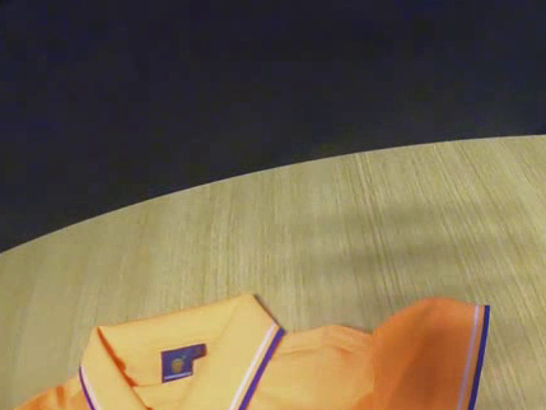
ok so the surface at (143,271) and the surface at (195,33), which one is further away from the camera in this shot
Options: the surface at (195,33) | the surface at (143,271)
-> the surface at (143,271)
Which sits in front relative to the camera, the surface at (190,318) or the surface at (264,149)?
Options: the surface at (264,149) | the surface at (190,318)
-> the surface at (190,318)
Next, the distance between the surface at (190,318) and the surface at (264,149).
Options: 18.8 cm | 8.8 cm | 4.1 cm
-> 18.8 cm
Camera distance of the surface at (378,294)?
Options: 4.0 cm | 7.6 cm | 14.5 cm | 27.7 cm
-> 27.7 cm
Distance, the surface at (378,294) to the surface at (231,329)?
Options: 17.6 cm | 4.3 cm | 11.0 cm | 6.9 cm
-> 11.0 cm
